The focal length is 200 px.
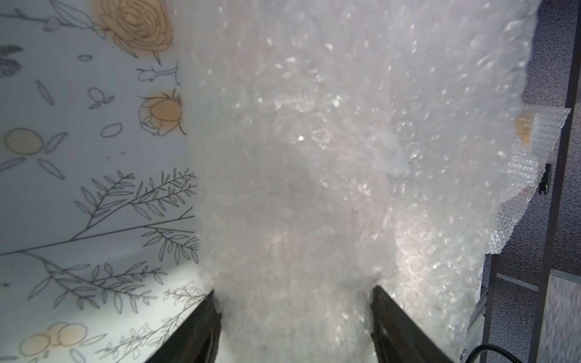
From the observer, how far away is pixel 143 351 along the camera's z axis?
0.341ft

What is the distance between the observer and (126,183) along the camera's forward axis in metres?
0.09

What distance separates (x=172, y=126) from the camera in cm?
10.2

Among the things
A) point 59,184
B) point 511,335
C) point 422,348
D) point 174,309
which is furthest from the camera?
point 511,335

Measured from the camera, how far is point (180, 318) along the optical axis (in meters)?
0.11

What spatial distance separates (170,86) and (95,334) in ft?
0.37

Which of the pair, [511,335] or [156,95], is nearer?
[156,95]

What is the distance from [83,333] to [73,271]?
1.09 inches

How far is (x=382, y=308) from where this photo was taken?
0.08m

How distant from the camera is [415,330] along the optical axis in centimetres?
6.9

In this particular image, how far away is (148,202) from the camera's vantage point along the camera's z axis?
9.9cm

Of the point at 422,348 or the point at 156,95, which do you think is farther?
the point at 156,95

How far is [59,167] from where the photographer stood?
81 mm

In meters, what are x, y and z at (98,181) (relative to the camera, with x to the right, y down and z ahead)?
(-0.084, 0.000, 0.088)

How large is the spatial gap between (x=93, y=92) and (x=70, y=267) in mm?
70

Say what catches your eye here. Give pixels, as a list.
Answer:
- bubble wrap [299, 175]

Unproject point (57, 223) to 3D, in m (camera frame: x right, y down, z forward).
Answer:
(-0.096, 0.016, 0.083)
